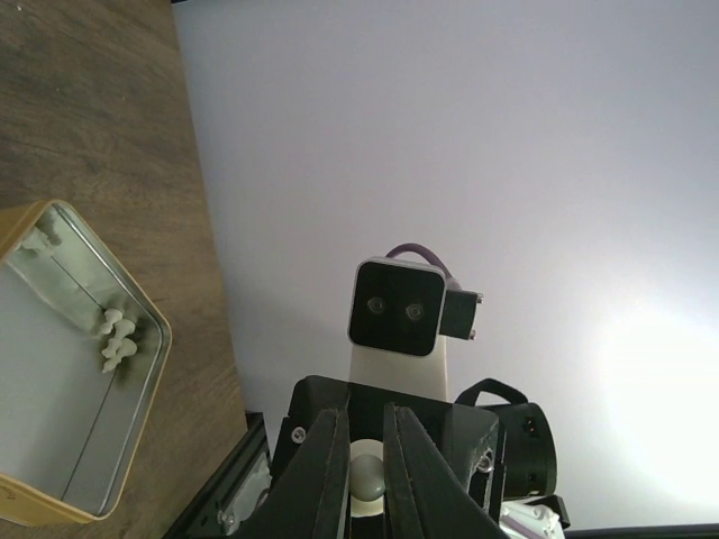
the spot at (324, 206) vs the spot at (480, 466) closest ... The spot at (480, 466).
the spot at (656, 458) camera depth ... 72.6 centimetres.
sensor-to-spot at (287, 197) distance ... 74.1 centimetres.
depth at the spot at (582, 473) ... 74.4 centimetres.
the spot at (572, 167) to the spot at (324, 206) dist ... 40.5 centimetres.
